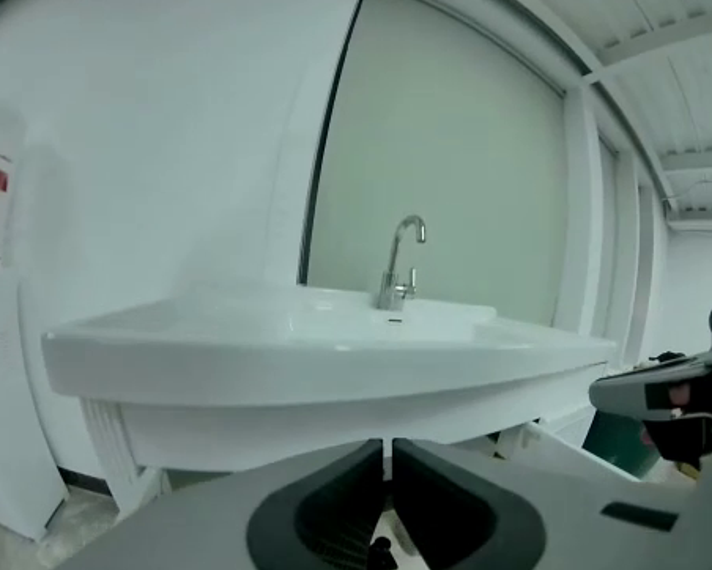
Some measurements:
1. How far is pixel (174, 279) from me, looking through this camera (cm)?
57.9
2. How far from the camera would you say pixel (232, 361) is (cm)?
14.9
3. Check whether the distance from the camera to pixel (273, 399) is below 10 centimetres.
no
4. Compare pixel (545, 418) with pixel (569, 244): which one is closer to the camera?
pixel (545, 418)
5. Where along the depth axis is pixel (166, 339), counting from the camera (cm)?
13.7
